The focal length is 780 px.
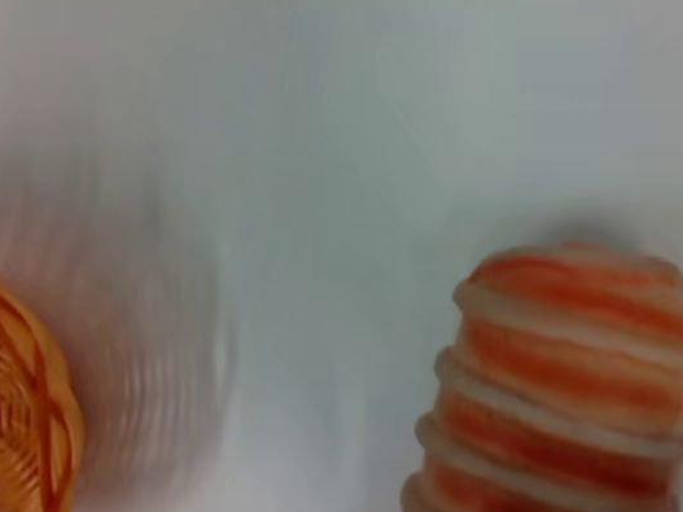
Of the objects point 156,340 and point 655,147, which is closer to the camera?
point 655,147

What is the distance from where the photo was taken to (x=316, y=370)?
24.7 centimetres

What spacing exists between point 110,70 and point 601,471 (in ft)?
0.681

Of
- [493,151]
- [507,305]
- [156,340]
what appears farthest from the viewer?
[156,340]

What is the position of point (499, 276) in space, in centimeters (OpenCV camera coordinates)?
(4.0, 0.5, 19.8)

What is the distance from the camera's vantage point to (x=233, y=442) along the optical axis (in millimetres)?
258

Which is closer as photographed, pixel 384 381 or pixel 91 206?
pixel 384 381

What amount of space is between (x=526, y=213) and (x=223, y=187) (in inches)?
3.97

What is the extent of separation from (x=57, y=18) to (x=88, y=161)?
5.5cm

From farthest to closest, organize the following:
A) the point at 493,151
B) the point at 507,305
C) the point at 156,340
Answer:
the point at 156,340 > the point at 493,151 > the point at 507,305

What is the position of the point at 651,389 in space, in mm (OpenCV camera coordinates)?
(72, 31, 184)

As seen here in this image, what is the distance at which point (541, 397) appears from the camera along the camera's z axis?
18.8 cm

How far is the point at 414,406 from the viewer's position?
23.4 centimetres

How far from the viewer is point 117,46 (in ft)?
0.919

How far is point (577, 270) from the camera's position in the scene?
0.616 ft

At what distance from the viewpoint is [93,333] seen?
0.281 meters

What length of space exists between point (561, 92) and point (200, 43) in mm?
122

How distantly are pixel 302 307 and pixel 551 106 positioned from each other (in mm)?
97

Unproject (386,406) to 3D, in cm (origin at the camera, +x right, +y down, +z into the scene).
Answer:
(1.4, 4.5, 23.8)

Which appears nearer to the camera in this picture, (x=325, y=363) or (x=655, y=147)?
(x=655, y=147)

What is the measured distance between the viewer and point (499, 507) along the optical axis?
7.59 inches

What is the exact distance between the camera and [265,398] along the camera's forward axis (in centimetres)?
25.4
